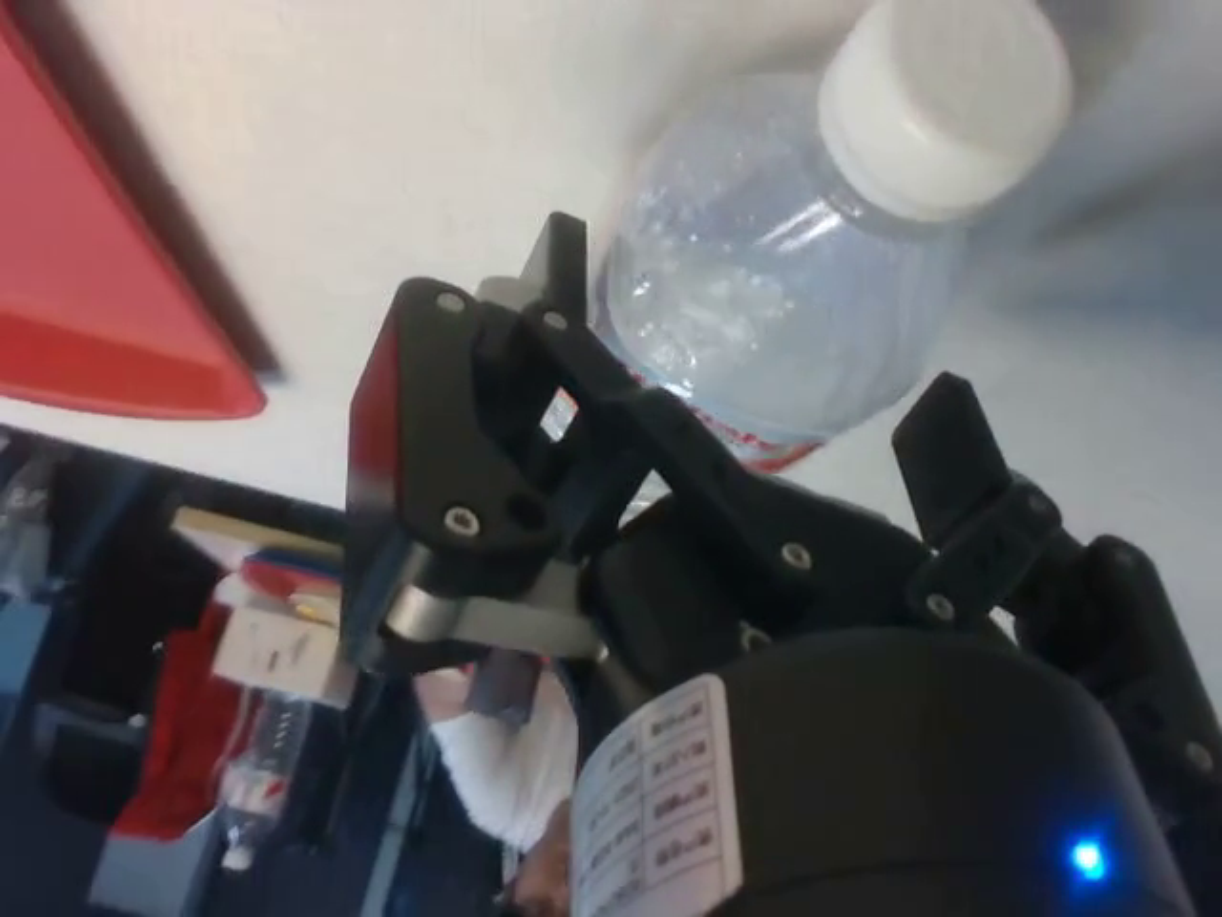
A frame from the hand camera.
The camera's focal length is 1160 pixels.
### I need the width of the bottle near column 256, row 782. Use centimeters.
Approximately 8.9 cm.

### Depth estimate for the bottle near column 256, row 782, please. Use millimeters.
I'd say 1530 mm.

